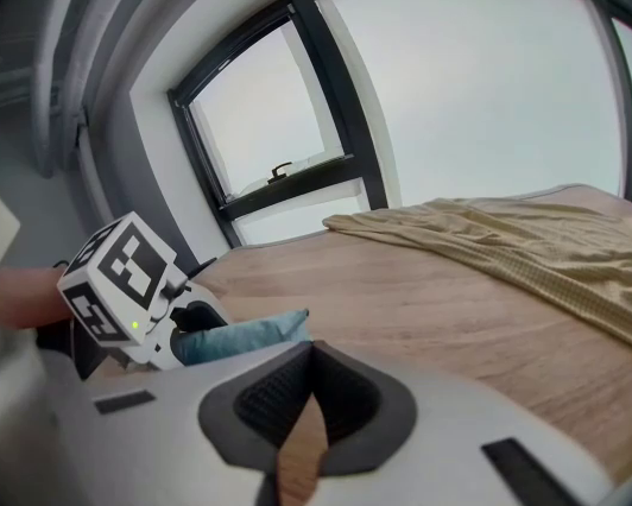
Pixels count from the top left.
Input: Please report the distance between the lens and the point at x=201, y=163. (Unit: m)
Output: Somewhere near 0.913 meters.
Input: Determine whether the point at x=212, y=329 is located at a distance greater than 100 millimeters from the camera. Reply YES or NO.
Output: YES
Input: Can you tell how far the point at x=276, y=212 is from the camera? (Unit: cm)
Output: Estimated at 100.2 centimeters.
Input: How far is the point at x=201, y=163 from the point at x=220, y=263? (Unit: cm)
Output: Around 72.4 centimeters, point to point.
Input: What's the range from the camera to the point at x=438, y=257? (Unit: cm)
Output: 26.1 centimeters or so.
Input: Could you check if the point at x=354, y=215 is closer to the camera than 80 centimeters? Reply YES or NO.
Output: YES
